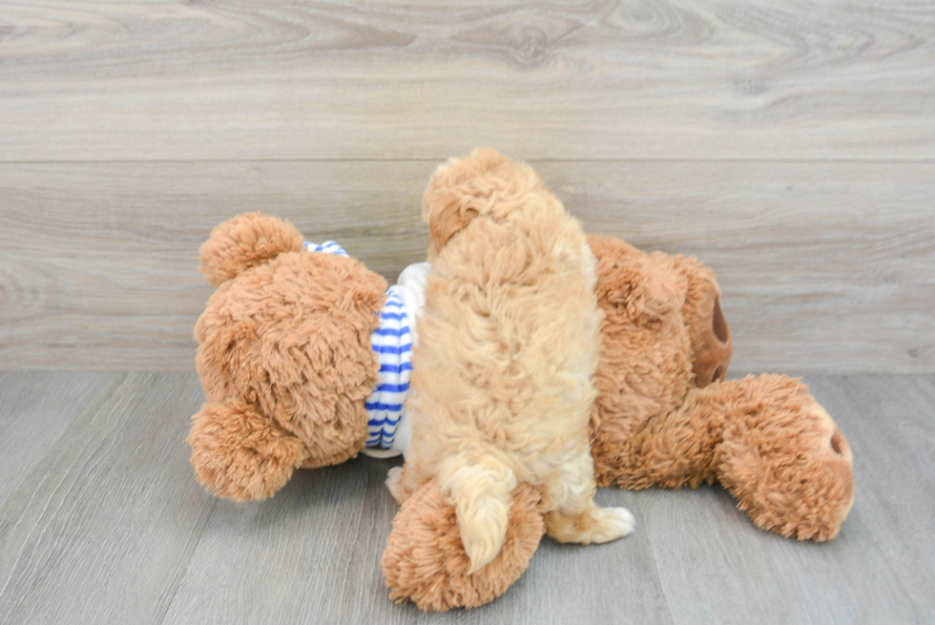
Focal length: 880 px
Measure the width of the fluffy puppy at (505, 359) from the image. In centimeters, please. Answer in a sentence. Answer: The width of the fluffy puppy at (505, 359) is 11.6cm.
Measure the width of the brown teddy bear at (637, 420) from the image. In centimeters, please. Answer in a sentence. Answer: The width of the brown teddy bear at (637, 420) is 26.3cm.
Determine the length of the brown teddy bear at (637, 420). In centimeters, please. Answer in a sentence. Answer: Lengthwise, the brown teddy bear at (637, 420) comes in at around 44.3cm.
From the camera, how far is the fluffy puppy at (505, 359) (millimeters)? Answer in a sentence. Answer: The range from the camera to the fluffy puppy at (505, 359) is 549mm.
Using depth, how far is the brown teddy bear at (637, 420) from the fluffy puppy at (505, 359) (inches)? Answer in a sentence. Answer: A string stretched from the brown teddy bear at (637, 420) to the fluffy puppy at (505, 359) would measure 5.2in.
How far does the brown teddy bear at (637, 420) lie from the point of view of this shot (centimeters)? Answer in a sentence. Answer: From the lens, the brown teddy bear at (637, 420) is about 62.6cm away.
